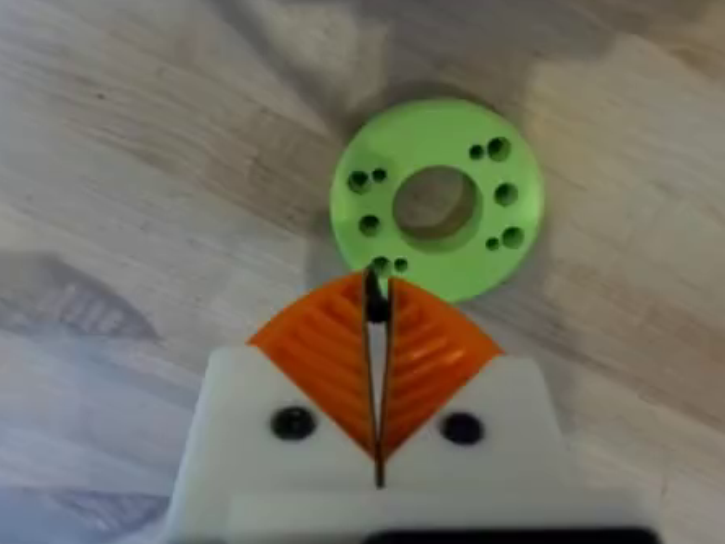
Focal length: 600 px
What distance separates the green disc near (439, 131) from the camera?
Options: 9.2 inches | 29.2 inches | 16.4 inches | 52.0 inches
9.2 inches
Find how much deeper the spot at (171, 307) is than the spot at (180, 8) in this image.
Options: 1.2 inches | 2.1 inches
2.1 inches
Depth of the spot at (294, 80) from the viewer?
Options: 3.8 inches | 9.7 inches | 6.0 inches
9.7 inches
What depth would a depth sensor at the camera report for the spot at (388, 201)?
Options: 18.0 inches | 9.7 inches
9.7 inches
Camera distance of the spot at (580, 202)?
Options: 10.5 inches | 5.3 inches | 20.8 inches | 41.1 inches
10.5 inches
